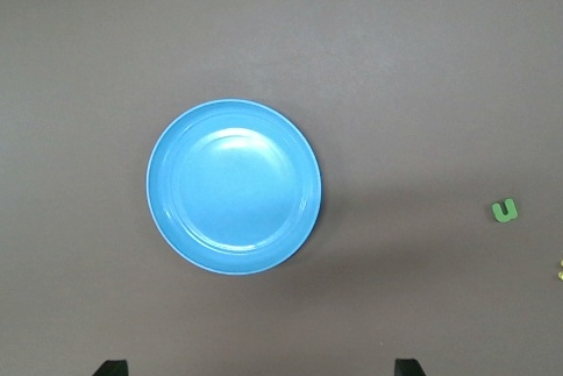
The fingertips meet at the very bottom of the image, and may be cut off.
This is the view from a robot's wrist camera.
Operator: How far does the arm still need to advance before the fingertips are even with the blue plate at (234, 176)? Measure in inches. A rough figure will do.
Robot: 14 inches
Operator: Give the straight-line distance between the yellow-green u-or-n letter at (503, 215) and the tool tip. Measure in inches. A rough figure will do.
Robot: 17 inches
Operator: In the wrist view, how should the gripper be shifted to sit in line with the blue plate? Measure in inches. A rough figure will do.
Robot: left: 2 inches, then up: 2 inches
